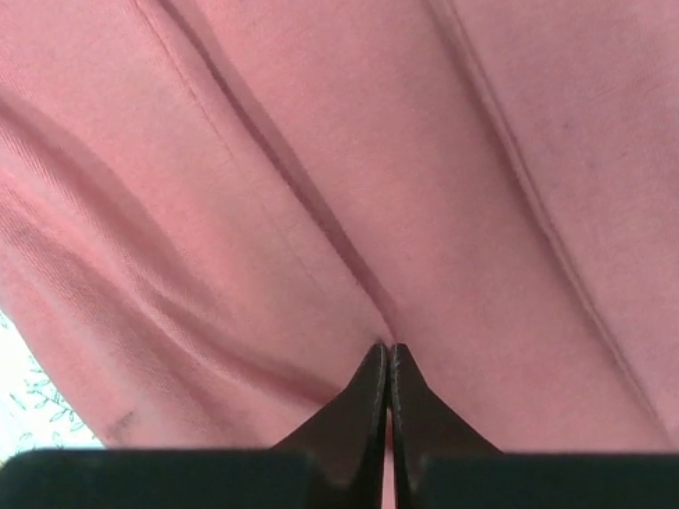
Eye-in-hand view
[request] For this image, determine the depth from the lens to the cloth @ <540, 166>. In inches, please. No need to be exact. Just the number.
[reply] 5
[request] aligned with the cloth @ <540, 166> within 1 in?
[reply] No
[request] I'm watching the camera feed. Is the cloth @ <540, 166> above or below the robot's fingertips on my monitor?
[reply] Above
